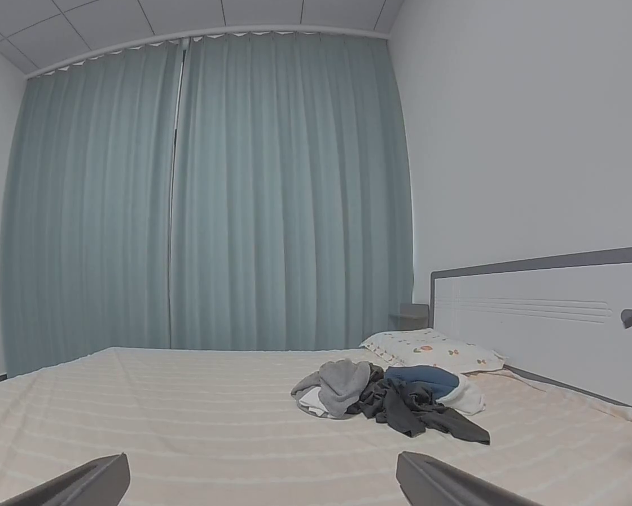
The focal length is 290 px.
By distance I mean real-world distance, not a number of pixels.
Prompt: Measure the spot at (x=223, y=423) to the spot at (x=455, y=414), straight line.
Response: Roughly 577 mm in a straight line.

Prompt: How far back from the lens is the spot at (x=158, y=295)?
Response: Estimated at 1781 mm.

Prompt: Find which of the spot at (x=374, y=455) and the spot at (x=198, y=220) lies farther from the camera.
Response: My answer is the spot at (x=198, y=220).

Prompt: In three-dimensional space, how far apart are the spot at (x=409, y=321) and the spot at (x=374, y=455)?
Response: It comes to 1499 mm.

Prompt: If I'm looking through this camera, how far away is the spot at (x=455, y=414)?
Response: Somewhere near 639 mm.

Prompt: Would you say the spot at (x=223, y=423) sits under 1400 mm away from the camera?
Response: yes

